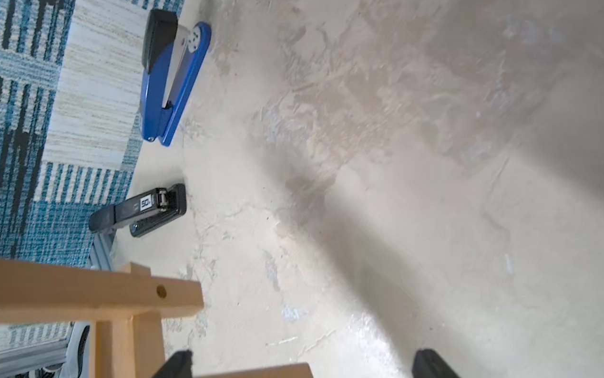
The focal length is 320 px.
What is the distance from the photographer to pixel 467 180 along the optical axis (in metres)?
0.180

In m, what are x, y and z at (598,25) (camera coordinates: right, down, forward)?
(0.137, -0.070, 0.147)

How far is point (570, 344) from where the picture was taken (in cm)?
14.6

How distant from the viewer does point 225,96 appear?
34.8 centimetres

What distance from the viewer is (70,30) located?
43.4cm

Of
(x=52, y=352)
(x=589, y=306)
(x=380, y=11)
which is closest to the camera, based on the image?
(x=589, y=306)

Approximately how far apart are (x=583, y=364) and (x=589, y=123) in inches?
3.99

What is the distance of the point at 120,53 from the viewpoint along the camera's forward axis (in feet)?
1.585

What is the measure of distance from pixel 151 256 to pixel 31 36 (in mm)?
306

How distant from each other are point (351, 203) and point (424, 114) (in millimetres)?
73

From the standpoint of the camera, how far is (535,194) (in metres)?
0.159

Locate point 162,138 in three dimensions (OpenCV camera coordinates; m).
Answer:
(-0.184, -0.062, 0.426)

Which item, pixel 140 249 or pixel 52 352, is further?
pixel 52 352

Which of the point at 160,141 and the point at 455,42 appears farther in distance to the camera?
the point at 160,141

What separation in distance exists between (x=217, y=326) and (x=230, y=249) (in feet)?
0.249

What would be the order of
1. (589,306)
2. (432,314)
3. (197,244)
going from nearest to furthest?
(589,306)
(432,314)
(197,244)

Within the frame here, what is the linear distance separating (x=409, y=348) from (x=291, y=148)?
16.4cm

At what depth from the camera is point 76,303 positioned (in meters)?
0.133

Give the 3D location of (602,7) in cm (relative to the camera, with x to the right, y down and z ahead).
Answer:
(13.8, -7.7, 14.6)

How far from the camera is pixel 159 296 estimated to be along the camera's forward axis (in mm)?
178

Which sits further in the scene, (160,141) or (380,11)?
(160,141)

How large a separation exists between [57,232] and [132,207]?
0.969 feet

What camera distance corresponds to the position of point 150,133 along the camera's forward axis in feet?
1.343
